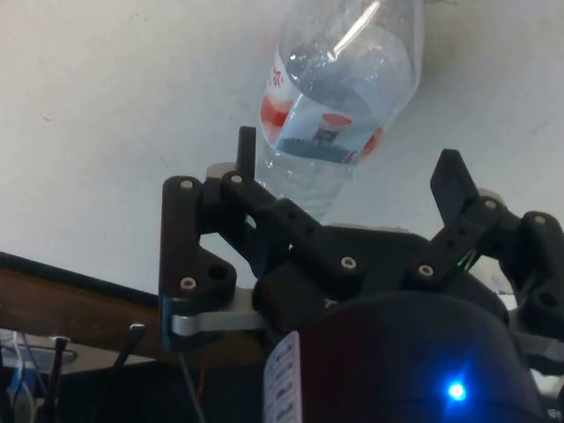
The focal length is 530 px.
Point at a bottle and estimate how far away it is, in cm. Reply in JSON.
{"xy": [345, 70], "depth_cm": 22.8}
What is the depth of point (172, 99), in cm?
33.5
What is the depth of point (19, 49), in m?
0.301
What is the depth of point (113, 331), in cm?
108.2
